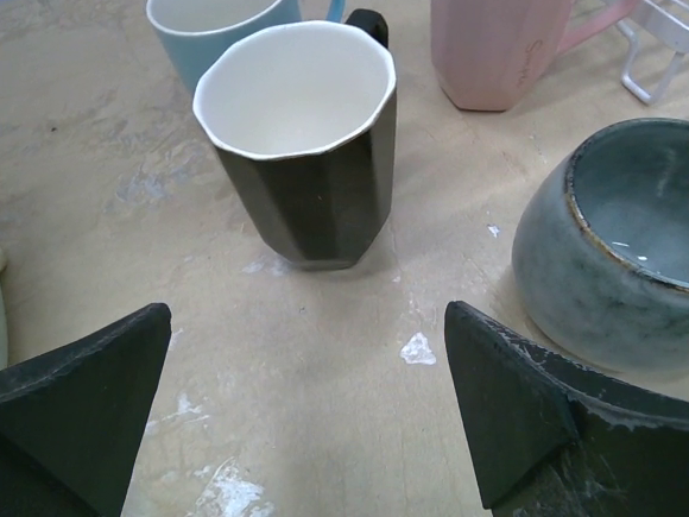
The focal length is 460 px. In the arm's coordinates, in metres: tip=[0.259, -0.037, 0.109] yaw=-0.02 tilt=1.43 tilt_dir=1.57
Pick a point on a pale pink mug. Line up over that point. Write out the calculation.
Pale pink mug: at (504, 0)
Where the gripper would land: (341, 396)
Error right in the image ~ 0.098 m
Error up in the image ~ 0.170 m
Image right, in the arm's axes = (cos(yaw), sin(yaw)) = (cos(-0.02), sin(-0.02)) = (1.000, -0.020)
Image up, in the arm's axes = (-sin(yaw), cos(yaw)) = (0.020, 1.000)
Move = error right * image right + error up * image up = 0.098 * (1.000, -0.020) + 0.170 * (0.020, 1.000) = (0.101, 0.168) m
New position = tip + move = (0.259, -0.037) + (0.101, 0.168) = (0.360, 0.131) m
Length of the move = sqrt(0.101**2 + 0.168**2) = 0.196 m
Lined up before the move (within 0.02 m)? 0.196 >= 0.02, so no
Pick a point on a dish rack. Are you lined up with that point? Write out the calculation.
Dish rack: at (664, 18)
Where the gripper would land: (341, 396)
Error right in the image ~ 0.197 m
Error up in the image ~ 0.188 m
Image right, in the arm's axes = (cos(yaw), sin(yaw)) = (cos(-0.02), sin(-0.02)) = (1.000, -0.020)
Image up, in the arm's axes = (-sin(yaw), cos(yaw)) = (0.020, 1.000)
Move = error right * image right + error up * image up = 0.197 * (1.000, -0.020) + 0.188 * (0.020, 1.000) = (0.201, 0.184) m
New position = tip + move = (0.259, -0.037) + (0.201, 0.184) = (0.460, 0.147) m
Length of the move = sqrt(0.201**2 + 0.184**2) = 0.273 m
Lined up (within 0.02 m)? 0.273 >= 0.02, so no
